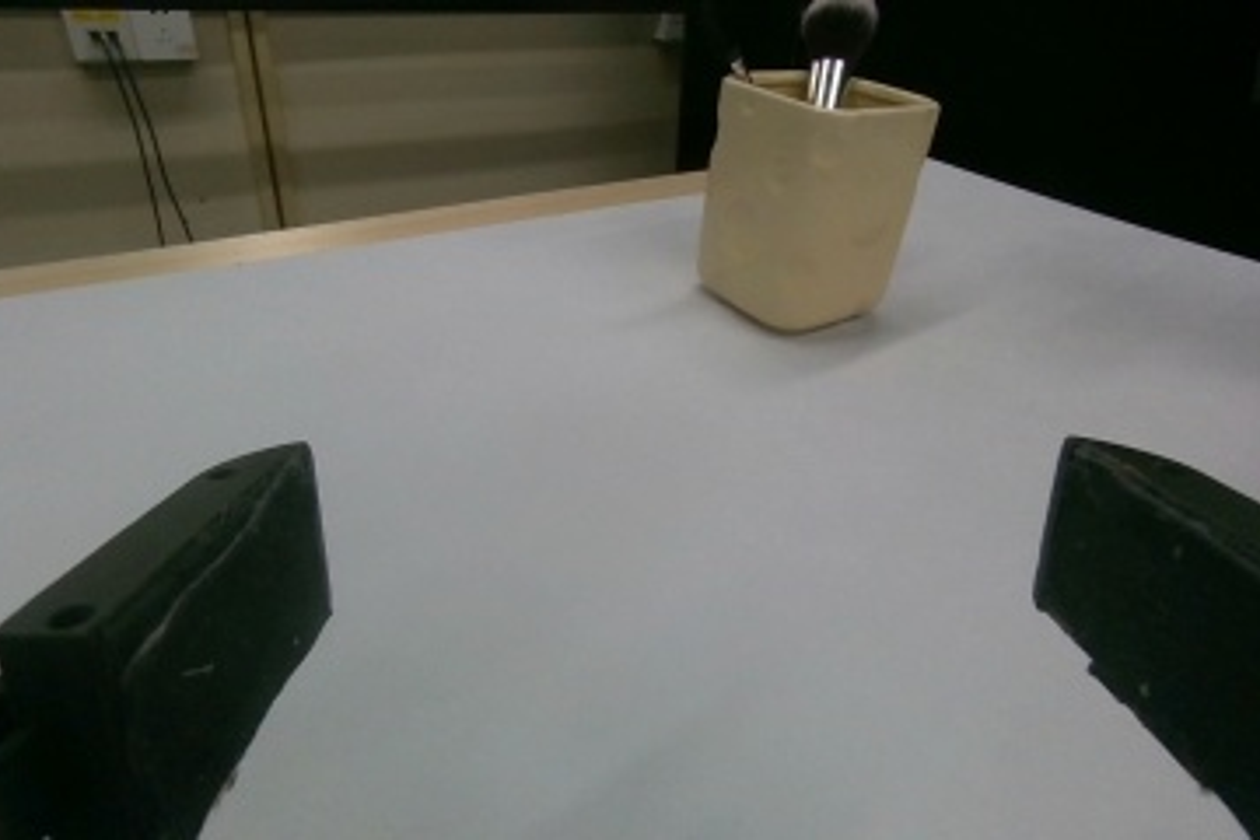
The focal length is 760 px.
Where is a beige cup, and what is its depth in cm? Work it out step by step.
Pixel: (813, 169)
Endpoints: (793, 332), (828, 111)
Size in pixels = √((828 − 793)² + (332 − 111)²) = 224 px
Physical size ≈ 10.3 cm
Depth = focal length × physical size ÷ size in pixels = 760 × 10.3 ÷ 224 = 34.9 cm
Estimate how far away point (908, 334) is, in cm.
39.4
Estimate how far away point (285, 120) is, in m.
1.378
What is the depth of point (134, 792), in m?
0.057
